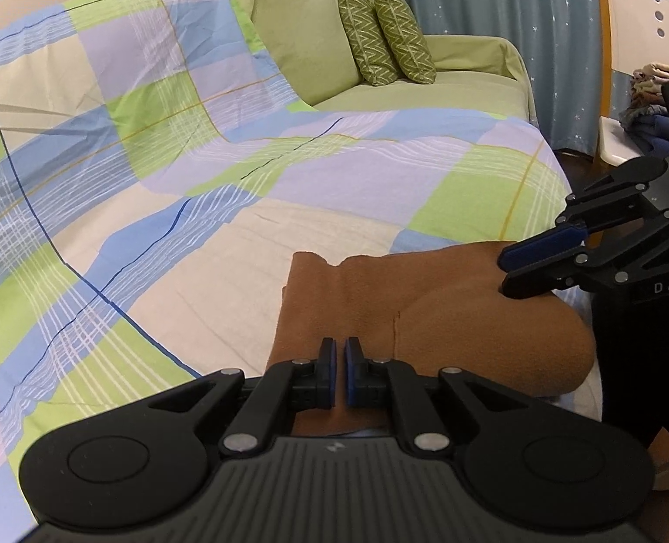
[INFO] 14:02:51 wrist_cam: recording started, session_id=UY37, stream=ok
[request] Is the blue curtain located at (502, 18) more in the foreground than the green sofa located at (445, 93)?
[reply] No
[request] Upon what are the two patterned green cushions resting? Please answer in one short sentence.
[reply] The two patterned cushions are resting on the green sofa.
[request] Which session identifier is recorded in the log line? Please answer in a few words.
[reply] Session UY37
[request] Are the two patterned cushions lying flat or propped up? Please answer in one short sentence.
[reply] The two patterned cushions are propped up.
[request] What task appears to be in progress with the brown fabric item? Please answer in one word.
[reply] Folding
